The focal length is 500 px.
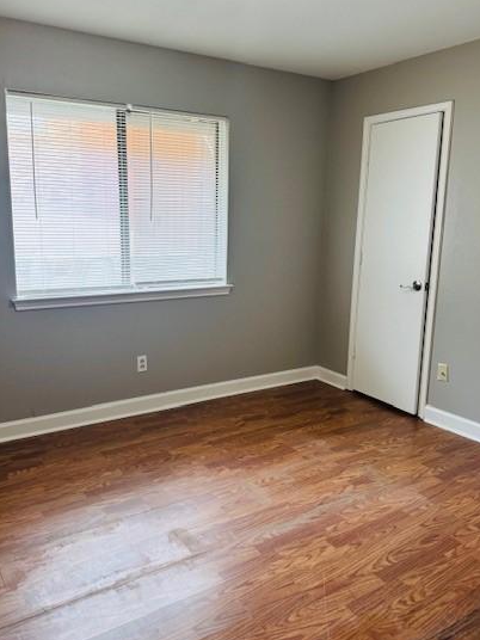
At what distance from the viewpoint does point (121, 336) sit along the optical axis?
345 cm

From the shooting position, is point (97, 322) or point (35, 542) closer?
point (35, 542)

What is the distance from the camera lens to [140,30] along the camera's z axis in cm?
295

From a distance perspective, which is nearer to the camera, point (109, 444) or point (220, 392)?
point (109, 444)

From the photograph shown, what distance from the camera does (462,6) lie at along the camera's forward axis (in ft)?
8.45

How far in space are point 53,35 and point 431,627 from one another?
3433 millimetres

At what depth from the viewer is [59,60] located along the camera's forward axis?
116 inches

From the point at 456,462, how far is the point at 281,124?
8.75ft

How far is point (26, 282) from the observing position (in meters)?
3.07

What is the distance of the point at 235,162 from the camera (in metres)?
3.70

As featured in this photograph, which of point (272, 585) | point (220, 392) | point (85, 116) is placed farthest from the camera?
point (220, 392)

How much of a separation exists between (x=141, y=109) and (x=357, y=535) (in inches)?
110

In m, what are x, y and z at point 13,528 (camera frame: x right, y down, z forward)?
(-1.02, 0.94, 2.27)

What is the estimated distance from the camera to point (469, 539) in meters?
2.29

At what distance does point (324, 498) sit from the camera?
8.51 feet

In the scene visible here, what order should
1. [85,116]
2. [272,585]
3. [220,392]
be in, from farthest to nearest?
1. [220,392]
2. [85,116]
3. [272,585]

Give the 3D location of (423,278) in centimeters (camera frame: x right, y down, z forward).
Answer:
(125, -28, 349)

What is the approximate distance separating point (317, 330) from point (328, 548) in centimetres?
243

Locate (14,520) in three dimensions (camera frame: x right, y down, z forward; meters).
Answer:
(-1.05, 0.93, 2.33)

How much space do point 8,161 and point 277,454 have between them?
234 cm

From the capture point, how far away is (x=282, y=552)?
2.17 m

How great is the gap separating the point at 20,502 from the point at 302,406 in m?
2.08

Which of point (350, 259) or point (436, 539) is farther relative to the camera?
point (350, 259)
